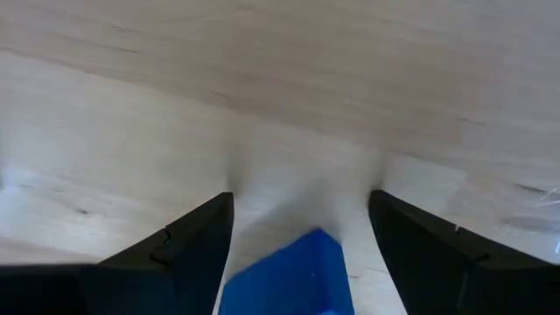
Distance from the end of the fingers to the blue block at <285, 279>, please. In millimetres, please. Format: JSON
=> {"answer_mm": 29}
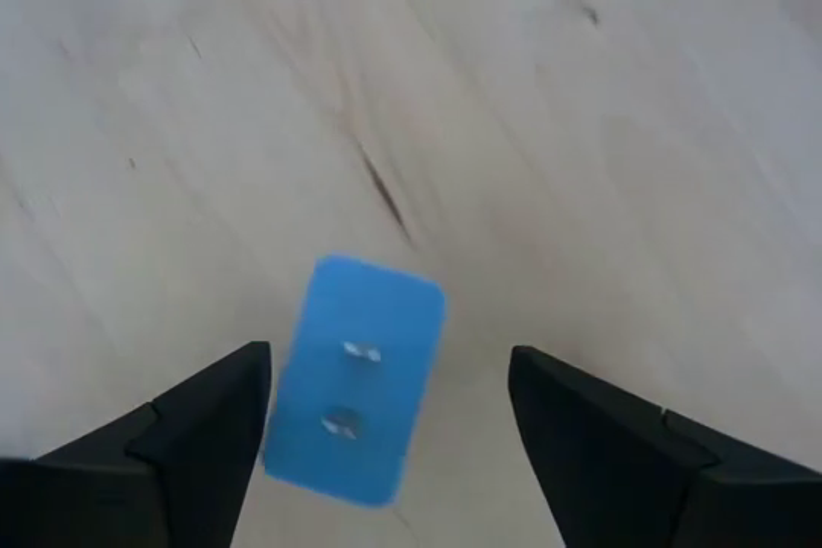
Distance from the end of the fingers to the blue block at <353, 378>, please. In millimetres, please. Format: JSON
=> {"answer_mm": 12}
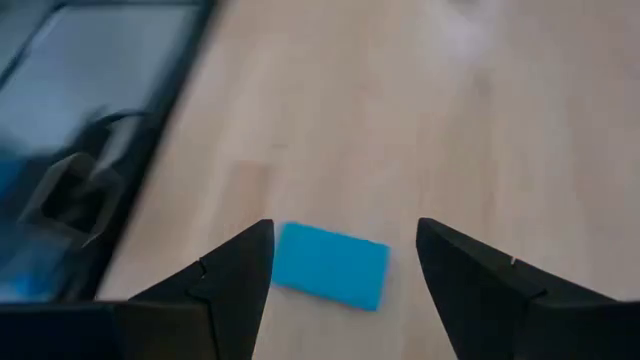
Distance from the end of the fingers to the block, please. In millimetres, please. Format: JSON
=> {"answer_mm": 76}
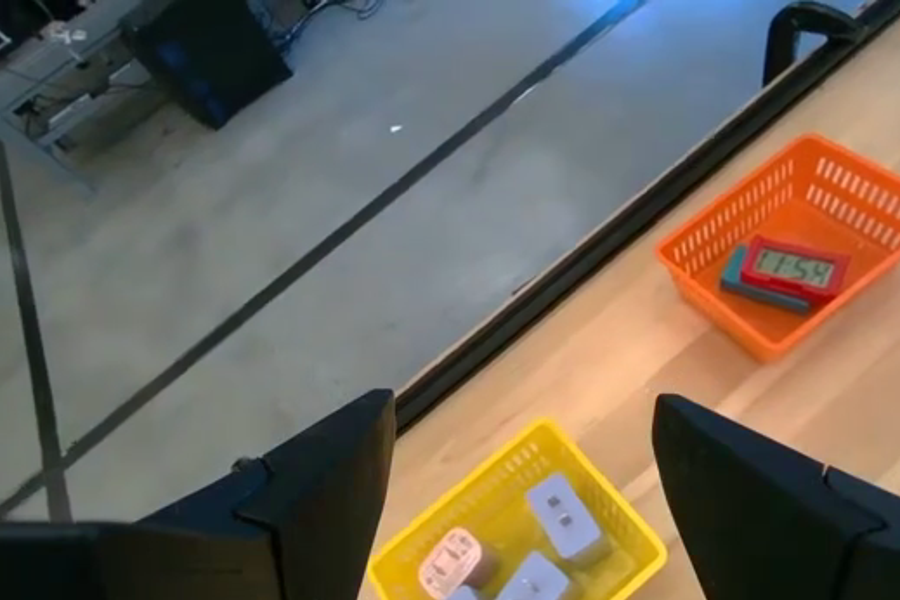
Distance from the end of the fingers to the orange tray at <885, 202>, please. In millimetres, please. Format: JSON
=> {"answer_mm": 402}
